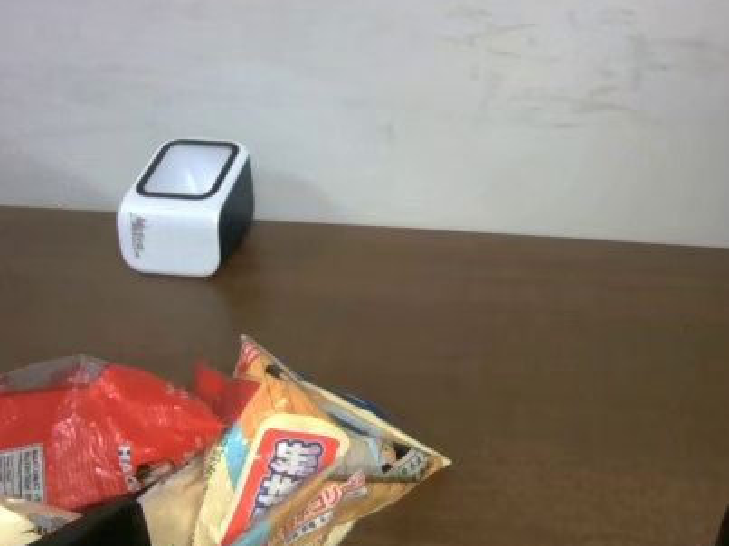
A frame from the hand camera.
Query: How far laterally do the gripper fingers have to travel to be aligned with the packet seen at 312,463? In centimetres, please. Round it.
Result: Left 5cm
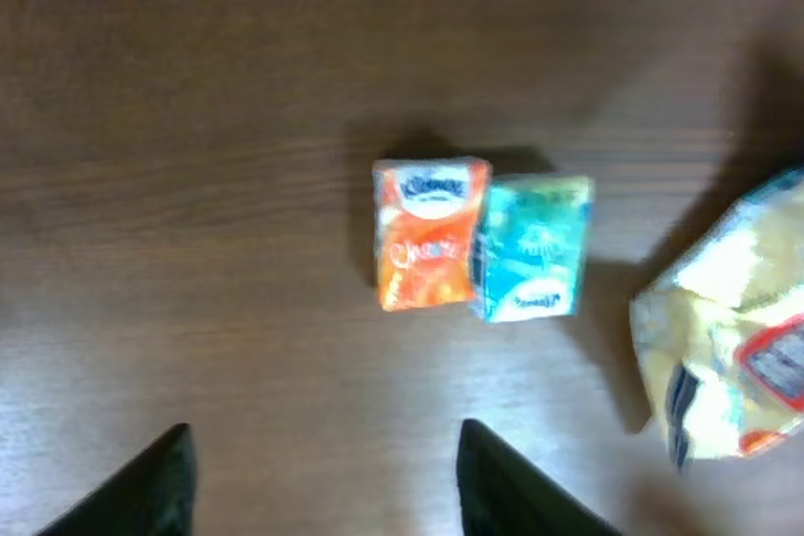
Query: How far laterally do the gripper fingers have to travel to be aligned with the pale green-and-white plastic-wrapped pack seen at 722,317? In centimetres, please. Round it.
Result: Right 23cm
